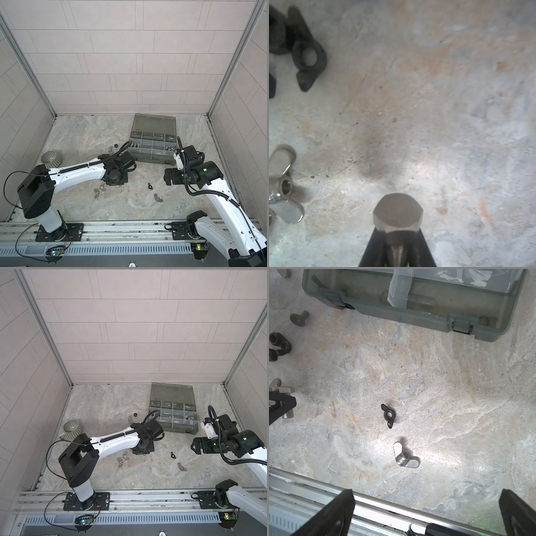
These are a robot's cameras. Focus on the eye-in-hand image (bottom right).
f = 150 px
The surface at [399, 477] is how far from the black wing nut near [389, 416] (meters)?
Looks like 0.106 metres.
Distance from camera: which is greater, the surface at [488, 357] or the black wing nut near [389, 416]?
The more distant is the black wing nut near [389, 416].
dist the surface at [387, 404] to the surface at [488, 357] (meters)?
My estimate is 0.180 metres.
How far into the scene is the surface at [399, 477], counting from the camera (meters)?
Roughly 0.270 metres from the viewpoint.
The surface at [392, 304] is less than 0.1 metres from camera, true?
No
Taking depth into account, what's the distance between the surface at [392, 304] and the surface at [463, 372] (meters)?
Looks like 0.133 metres.
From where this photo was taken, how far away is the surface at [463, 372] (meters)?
I'd estimate 0.224 metres.
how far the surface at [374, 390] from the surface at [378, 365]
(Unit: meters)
~0.041 metres
